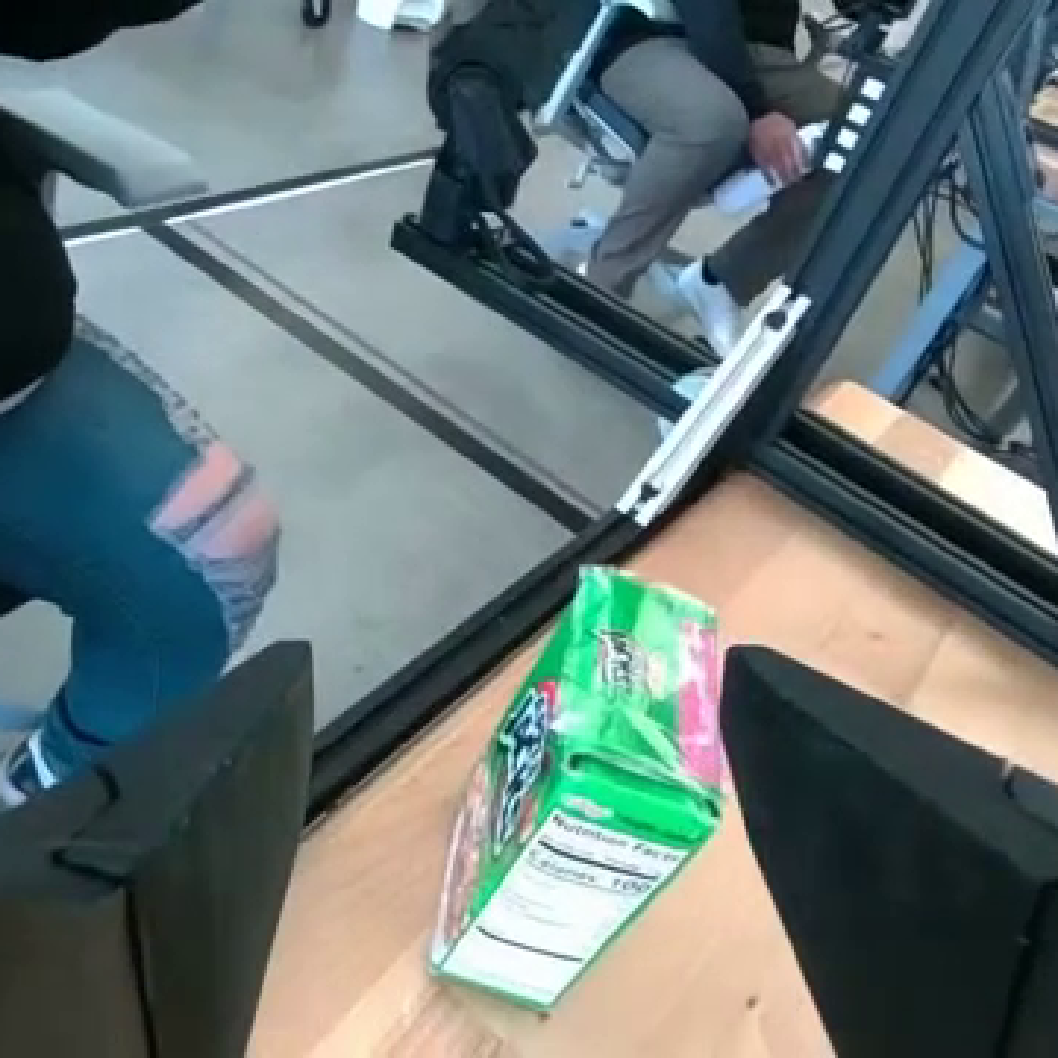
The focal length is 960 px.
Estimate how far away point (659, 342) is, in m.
0.619
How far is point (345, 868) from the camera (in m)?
0.325
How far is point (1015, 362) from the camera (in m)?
0.465
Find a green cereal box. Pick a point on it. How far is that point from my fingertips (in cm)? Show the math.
Where the fingertips would meet: at (530, 686), depth ~ 10.9 cm
Green cereal box: at (592, 803), depth ~ 22.8 cm
Ahead = object depth - fingertip depth = 22.8 - 10.9 = 11.9 cm
Right of the fingertips ~ 2.6 cm
Down from the fingertips ~ 4.8 cm
Distance = sqrt(ahead**2 + right**2 + down**2) = sqrt(11.9**2 + 2.6**2 + 4.8**2) = 13.1 cm
